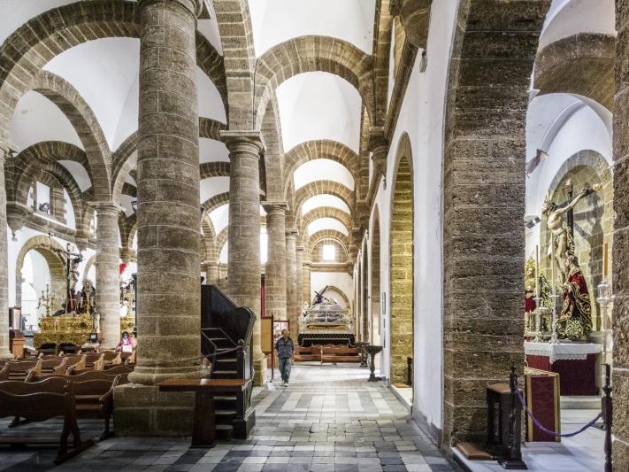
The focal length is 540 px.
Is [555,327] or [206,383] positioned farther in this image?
[555,327]

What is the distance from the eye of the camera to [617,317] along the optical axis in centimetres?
207

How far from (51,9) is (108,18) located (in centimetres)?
131

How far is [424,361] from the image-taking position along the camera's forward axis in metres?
7.06

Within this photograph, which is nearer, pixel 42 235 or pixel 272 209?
pixel 272 209

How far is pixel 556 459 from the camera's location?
5322mm

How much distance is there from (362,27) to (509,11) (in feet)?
25.7

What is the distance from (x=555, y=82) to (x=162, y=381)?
7905mm

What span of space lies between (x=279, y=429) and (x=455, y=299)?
11.2 ft

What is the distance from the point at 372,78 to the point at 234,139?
351 centimetres

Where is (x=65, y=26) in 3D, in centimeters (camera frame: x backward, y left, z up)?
(-1086, 502, 422)

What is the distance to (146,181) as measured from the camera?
6.67 m

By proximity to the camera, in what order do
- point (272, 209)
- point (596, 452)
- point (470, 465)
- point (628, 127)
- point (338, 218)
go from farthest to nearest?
point (338, 218)
point (272, 209)
point (596, 452)
point (470, 465)
point (628, 127)

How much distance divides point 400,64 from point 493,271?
4572 millimetres

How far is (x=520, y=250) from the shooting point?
17.0ft

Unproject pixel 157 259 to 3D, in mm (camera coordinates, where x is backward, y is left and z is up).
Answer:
(-6561, 1918, -291)

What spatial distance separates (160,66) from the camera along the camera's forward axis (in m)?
6.74

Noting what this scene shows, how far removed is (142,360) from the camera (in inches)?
258

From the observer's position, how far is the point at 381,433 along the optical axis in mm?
6938

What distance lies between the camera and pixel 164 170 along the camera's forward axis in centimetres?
665

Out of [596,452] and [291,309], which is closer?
[596,452]

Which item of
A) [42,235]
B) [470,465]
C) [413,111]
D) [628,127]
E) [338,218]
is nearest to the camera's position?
[628,127]

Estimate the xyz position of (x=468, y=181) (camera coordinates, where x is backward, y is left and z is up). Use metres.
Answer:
(-5.24, -1.51, 0.54)
